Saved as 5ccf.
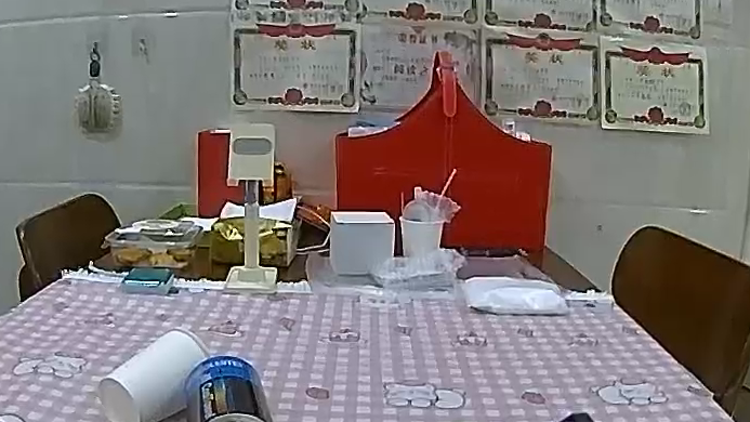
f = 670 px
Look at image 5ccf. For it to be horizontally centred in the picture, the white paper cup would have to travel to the right.
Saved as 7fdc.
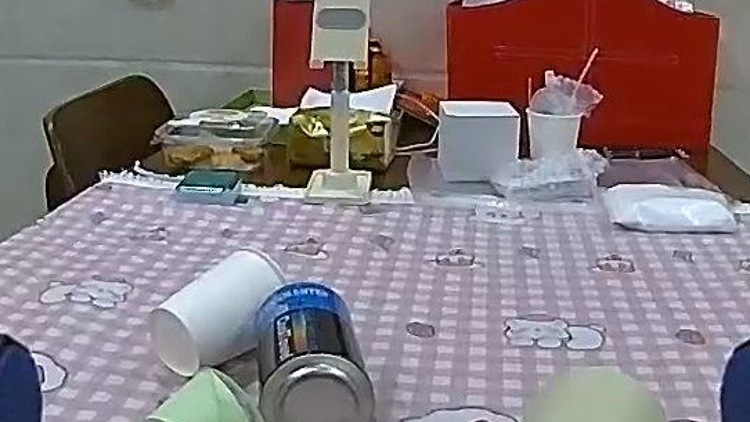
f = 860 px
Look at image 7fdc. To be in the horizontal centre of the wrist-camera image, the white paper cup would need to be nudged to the right.
